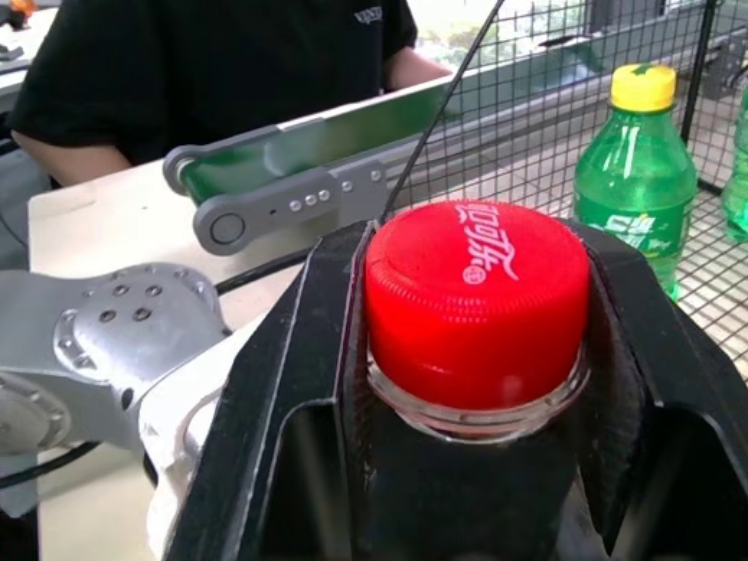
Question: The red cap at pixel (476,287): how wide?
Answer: roughly 1.1 inches

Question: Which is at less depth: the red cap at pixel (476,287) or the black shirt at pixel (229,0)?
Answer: the red cap

